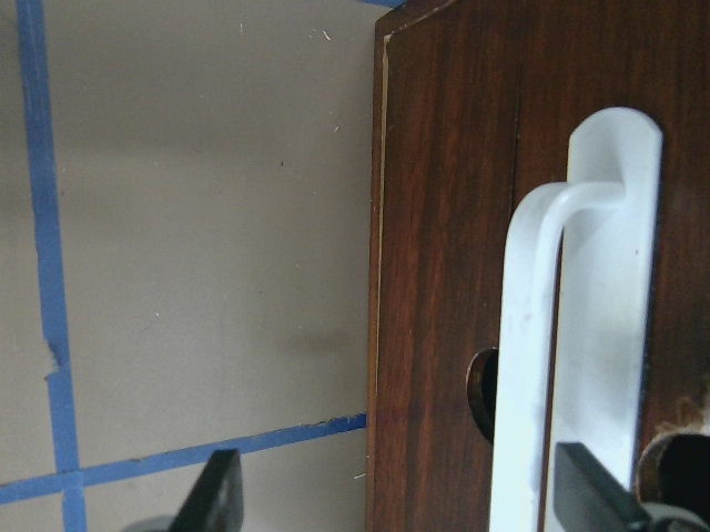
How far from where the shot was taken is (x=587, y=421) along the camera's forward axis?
0.16 metres

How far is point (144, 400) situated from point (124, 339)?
0.03 metres

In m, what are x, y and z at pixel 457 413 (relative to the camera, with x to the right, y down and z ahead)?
(0.043, 0.068, 0.231)

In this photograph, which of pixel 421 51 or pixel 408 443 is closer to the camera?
pixel 421 51

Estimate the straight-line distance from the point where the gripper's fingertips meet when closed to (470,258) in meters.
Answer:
0.09

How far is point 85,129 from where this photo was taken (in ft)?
0.75

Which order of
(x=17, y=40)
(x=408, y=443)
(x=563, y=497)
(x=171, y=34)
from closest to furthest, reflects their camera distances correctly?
(x=563, y=497) → (x=17, y=40) → (x=171, y=34) → (x=408, y=443)

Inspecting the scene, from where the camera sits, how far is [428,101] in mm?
238

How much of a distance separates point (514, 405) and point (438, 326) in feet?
0.32

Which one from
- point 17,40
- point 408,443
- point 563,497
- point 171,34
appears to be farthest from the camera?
point 408,443

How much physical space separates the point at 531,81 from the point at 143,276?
0.19 meters

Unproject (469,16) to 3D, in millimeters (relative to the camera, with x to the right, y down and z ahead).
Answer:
(44, -101, 208)

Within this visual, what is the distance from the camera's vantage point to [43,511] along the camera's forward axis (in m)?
0.24

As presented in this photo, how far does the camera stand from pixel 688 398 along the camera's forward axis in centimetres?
13.6

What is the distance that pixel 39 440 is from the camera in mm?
237

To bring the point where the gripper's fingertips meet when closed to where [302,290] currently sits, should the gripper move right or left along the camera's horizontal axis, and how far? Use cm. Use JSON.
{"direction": "left", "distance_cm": 4.4}

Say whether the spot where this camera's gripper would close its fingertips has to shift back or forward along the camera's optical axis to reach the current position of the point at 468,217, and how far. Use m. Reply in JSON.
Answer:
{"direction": "forward", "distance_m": 0.056}

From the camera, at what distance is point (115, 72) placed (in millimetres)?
230

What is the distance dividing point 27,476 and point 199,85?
20.0 centimetres

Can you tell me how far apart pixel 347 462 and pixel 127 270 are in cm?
17.2

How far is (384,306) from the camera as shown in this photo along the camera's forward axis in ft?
0.94

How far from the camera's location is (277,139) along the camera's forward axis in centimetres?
26.6

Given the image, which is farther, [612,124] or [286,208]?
[286,208]

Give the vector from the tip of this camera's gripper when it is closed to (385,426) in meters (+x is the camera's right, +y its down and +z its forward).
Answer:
(0.003, 0.033, 0.132)

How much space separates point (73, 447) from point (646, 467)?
0.794 ft

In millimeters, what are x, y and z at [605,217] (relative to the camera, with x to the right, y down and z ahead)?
(70, -13, 148)

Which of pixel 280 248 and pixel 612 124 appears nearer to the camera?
pixel 612 124
